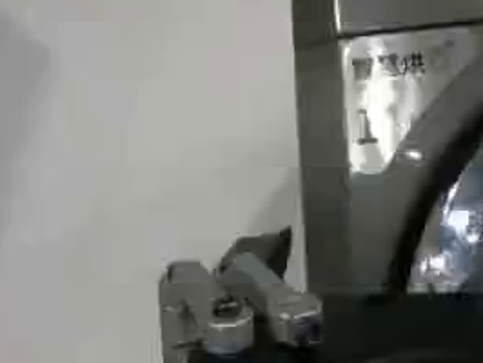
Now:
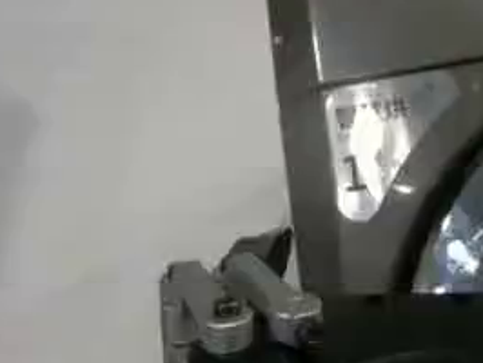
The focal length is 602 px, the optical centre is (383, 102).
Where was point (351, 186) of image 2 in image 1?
[362, 138]
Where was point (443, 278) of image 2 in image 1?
[446, 246]
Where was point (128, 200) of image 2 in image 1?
[137, 146]
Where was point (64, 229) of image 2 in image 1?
[73, 170]
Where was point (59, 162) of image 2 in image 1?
[71, 103]
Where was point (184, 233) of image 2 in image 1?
[191, 182]
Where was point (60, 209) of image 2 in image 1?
[71, 150]
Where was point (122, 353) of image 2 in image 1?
[124, 294]
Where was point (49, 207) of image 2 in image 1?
[60, 147]
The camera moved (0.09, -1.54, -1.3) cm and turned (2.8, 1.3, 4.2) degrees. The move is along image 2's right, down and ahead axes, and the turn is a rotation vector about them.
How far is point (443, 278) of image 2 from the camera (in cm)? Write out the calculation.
Match in image 1: (446, 246)
Lens distortion: small
Corrected for the turn = (446, 246) rotated by (-2.8, -1.3, -4.2) degrees = (445, 273)
Parallax in y = 273 - 278 = -5 px, too small to triangulate
Depth by eye ~ 49.3 cm
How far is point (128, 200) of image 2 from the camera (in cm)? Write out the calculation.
Match in image 1: (137, 146)
Lens distortion: small
Corrected for the turn = (137, 146) rotated by (-2.8, -1.3, -4.2) degrees = (125, 195)
Parallax in y = 195 - 200 = -5 px, too small to triangulate
Depth by eye ~ 129.2 cm
